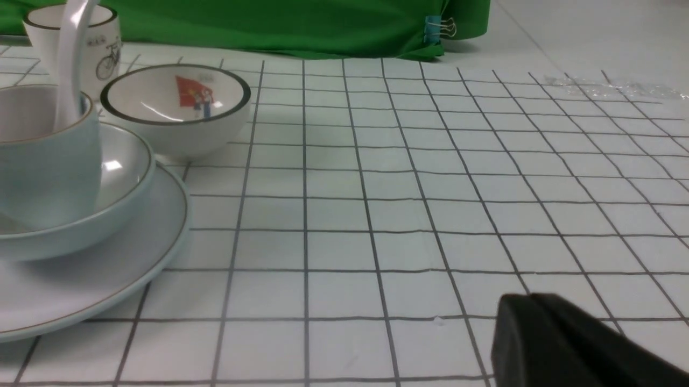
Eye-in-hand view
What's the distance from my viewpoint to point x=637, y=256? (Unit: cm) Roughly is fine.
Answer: Approximately 38 cm.
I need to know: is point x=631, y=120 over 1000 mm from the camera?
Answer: No.
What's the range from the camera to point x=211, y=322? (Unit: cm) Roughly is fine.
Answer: Approximately 29 cm.
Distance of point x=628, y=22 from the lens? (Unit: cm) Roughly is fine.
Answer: Approximately 92 cm.
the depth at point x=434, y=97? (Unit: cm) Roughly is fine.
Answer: Approximately 57 cm.
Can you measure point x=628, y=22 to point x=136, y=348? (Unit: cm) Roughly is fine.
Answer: Approximately 100 cm.
